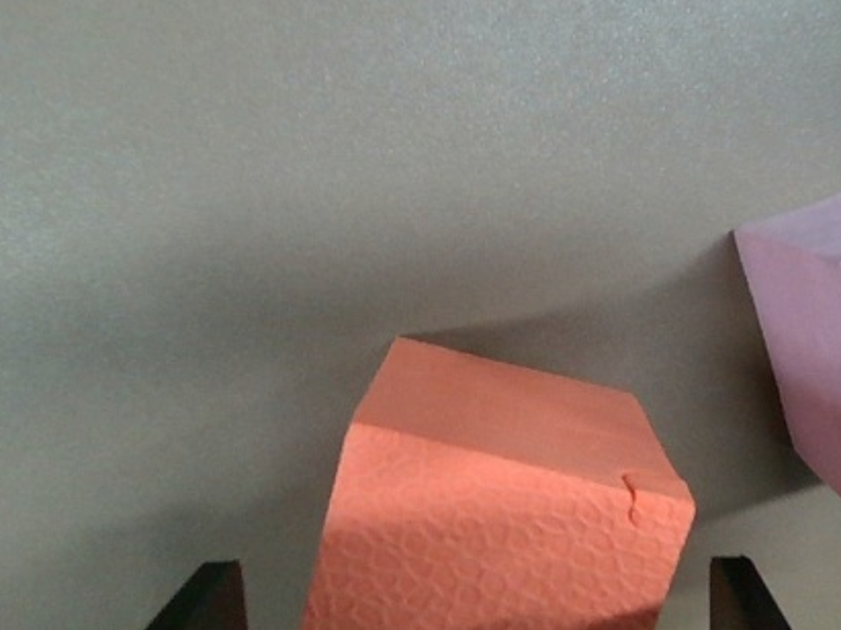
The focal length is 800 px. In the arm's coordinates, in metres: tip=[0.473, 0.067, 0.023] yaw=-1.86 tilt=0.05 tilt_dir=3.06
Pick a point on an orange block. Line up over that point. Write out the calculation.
Orange block: at (510, 516)
Going straight down, the gripper lands at: (477, 571)
Gap right in the picture ~ 0.008 m
Gap up in the picture ~ 0.027 m
Picture right, in the arm's axes = (cos(yaw), sin(yaw)) = (cos(-1.86), sin(-1.86)) = (-0.285, -0.958)
Picture up, in the arm's axes = (-sin(yaw), cos(yaw)) = (0.958, -0.285)
Move = gap right * picture right + gap up * picture up = 0.008 * (-0.285, -0.958) + 0.027 * (0.958, -0.285) = (0.024, -0.015) m
Target = tip + move = (0.473, 0.067) + (0.024, -0.015) = (0.497, 0.052) m
Distance to move = sqrt(0.024**2 + (-0.015)**2) = 0.028 m
Lined up to begin with (within 0.02 m)? 0.028 >= 0.02, so no
